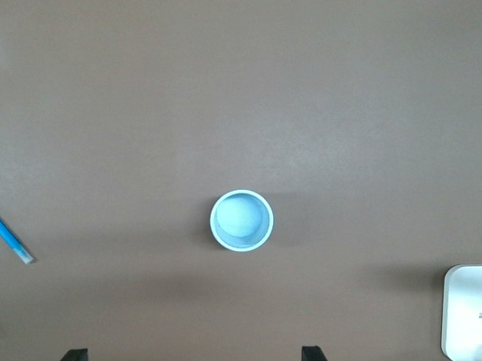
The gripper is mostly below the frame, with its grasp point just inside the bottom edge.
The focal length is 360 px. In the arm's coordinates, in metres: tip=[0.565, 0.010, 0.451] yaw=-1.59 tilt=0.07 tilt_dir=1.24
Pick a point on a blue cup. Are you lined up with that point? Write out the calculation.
Blue cup: at (241, 221)
Where the gripper would land: (227, 240)
Error right in the image ≈ 0.020 m
Error up in the image ≈ 0.020 m
Image right, in the arm's axes = (cos(yaw), sin(yaw)) = (cos(-1.59), sin(-1.59)) = (-0.019, -1.000)
Image up, in the arm's axes = (-sin(yaw), cos(yaw)) = (1.000, -0.019)
Move = error right * image right + error up * image up = 0.020 * (-0.019, -1.000) + 0.020 * (1.000, -0.019) = (0.020, -0.020) m
New position = tip + move = (0.565, 0.010) + (0.020, -0.020) = (0.585, -0.010) m
Distance to move = sqrt(0.020^2 + (-0.020)^2) = 0.028 m
Lined up (within 0.02 m)? 0.028 >= 0.02, so no
